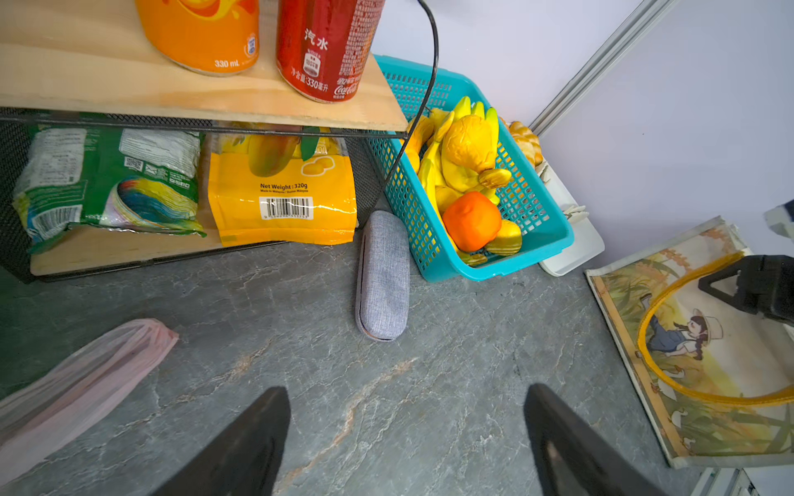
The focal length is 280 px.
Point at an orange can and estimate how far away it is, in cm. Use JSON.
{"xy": [205, 33], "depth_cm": 16.3}
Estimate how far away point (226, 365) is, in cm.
25.6
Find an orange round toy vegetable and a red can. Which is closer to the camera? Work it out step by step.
Orange round toy vegetable: pixel (472, 218), depth ≈ 35.9 cm
Red can: pixel (326, 29), depth ≈ 17.8 cm
Comparison: 17.8 < 35.9
Closer: red can
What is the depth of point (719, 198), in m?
0.520
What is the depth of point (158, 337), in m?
0.228
